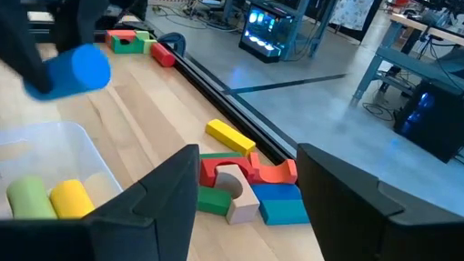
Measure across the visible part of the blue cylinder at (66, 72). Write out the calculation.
True size: about 2.7 cm
Endpoints: (61, 54), (72, 94)
Size in the image = sqrt((72 - 61)^2 + (94 - 54)^2) = 41 px
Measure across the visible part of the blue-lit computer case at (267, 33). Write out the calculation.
True size: about 56.4 cm
Endpoints: (244, 27), (287, 38)
Size in the image = sqrt((287 - 244)^2 + (38 - 27)^2) = 44 px
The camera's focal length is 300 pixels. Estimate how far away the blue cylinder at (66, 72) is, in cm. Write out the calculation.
Distance = focal length * true size / size in the image = 300 * 2.7 / 41 = 19.8 cm
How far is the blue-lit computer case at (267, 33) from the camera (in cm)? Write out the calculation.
Distance = focal length * true size / size in the image = 300 * 56.4 / 44 = 384.5 cm
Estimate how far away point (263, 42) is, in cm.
364.5
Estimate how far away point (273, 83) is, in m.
3.01
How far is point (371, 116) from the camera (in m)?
2.84
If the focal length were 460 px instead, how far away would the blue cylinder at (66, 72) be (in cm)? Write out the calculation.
Distance = focal length * true size / size in the image = 460 * 2.7 / 41 = 30.3 cm
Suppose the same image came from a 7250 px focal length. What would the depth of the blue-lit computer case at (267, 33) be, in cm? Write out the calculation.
Distance = focal length * true size / size in the image = 7250 * 56.4 / 44 = 9293.2 cm
